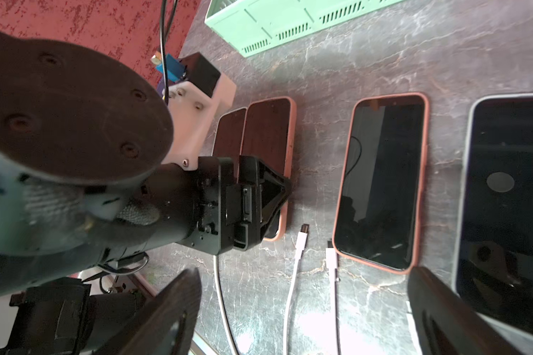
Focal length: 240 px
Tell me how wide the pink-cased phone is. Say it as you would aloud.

Seven centimetres

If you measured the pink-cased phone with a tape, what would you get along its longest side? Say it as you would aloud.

Fifteen centimetres

